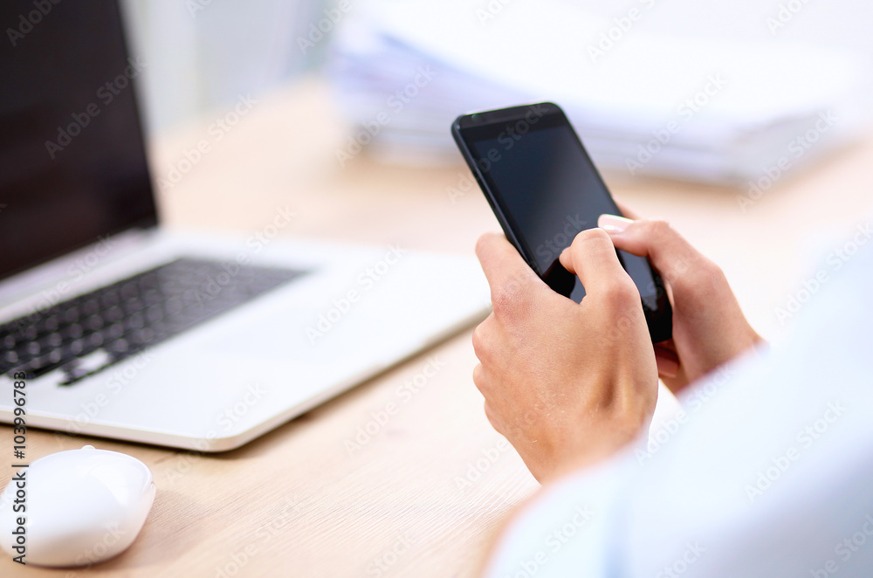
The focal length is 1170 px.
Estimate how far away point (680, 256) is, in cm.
48.9
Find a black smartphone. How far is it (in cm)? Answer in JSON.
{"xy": [549, 196], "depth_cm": 49.8}
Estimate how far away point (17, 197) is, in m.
0.58
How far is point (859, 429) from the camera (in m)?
0.32
